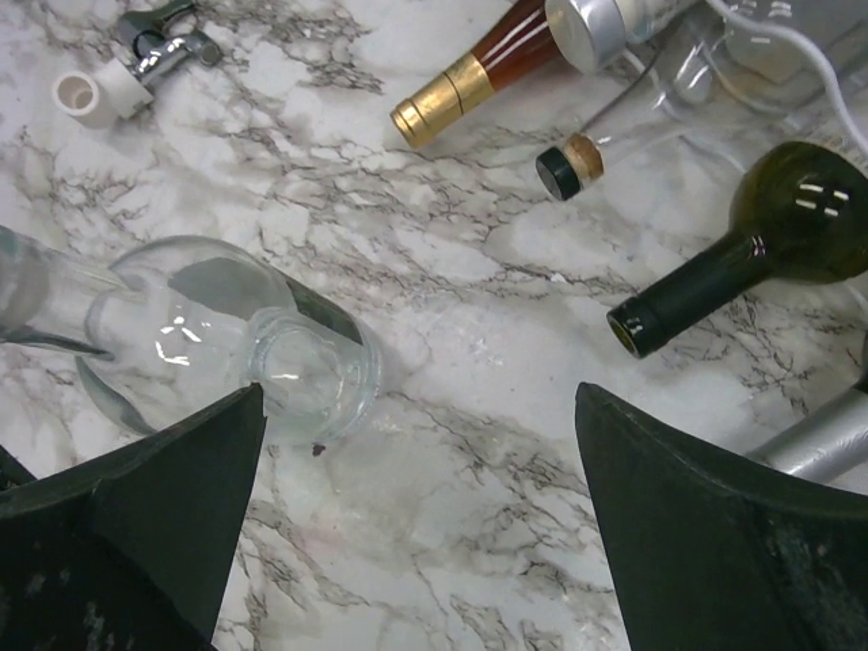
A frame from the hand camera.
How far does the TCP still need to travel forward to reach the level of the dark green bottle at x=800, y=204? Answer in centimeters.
12.1 cm
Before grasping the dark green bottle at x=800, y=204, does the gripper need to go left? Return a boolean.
false
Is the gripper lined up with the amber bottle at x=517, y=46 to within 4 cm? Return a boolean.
false
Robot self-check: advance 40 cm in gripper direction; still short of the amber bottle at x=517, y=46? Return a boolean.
false
